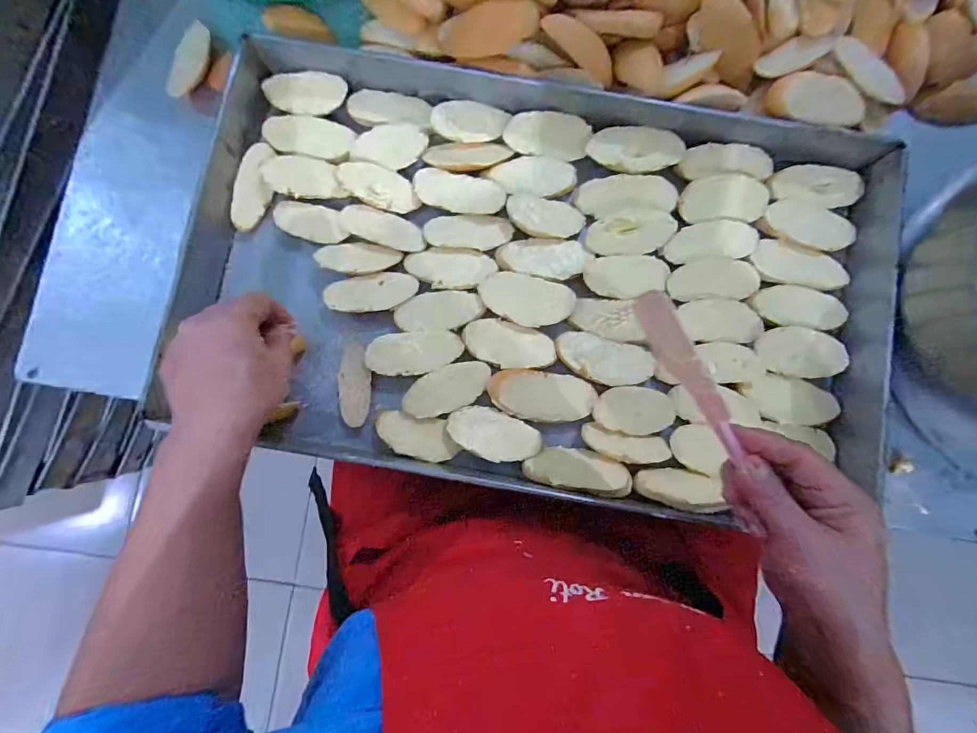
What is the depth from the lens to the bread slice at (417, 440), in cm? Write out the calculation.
Edge pixels: (375, 430), (458, 446)
Actual size across the view: about 7.6 cm
Apparent size = sqrt((458 - 375)^2 + (446 - 430)^2) = 85 px
Focal length: about 420 px
Distance = focal length * actual size / apparent size = 420 * 7.6 / 85 = 37.6 cm
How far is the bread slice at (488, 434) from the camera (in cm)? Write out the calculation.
Edge pixels: (448, 417), (536, 454)
Actual size across the view: about 8.7 cm
Apparent size = sqrt((536 - 448)^2 + (454 - 417)^2) = 95 px
Distance = focal length * actual size / apparent size = 420 * 8.7 / 95 = 38.5 cm
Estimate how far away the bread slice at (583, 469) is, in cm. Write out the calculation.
Edge pixels: (522, 463), (632, 484)
Actual size across the view: about 9.8 cm
Apparent size = sqrt((632 - 522)^2 + (484 - 463)^2) = 112 px
Distance = focal length * actual size / apparent size = 420 * 9.8 / 112 = 36.8 cm
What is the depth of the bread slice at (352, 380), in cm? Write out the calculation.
Edge pixels: (353, 342), (353, 428)
Actual size across the view: about 8.0 cm
Apparent size = 428 - 342 = 86 px
Distance = focal length * actual size / apparent size = 420 * 8.0 / 86 = 39.1 cm
